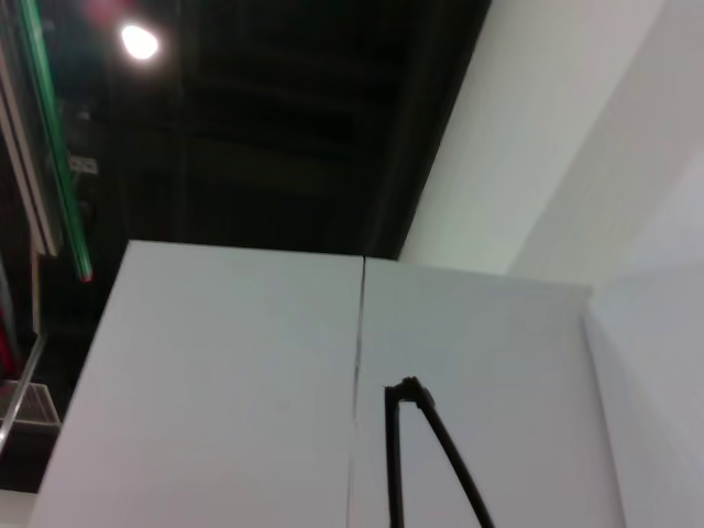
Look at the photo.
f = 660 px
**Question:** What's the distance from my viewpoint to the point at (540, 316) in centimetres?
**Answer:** 95.6 cm

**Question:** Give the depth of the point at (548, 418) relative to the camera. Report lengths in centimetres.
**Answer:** 86.8 cm

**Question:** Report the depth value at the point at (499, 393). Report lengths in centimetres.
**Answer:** 88.6 cm

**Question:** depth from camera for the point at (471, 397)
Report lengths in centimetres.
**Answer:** 88.2 cm

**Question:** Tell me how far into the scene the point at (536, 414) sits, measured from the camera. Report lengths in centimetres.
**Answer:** 87.0 cm

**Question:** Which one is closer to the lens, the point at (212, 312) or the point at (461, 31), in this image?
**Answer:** The point at (212, 312)

